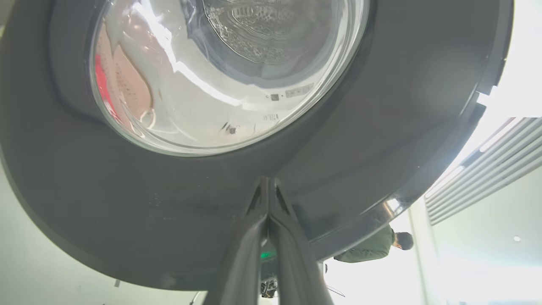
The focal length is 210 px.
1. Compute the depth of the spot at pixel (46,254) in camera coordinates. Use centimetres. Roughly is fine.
about 39 cm
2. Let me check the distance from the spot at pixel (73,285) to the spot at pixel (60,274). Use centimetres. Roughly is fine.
about 4 cm
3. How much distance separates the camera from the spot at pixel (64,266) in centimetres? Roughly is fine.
about 42 cm
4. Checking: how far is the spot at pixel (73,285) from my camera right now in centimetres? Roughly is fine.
about 43 cm
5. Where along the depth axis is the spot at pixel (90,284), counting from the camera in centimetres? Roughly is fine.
about 46 cm
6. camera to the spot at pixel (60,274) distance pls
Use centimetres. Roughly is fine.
about 41 cm
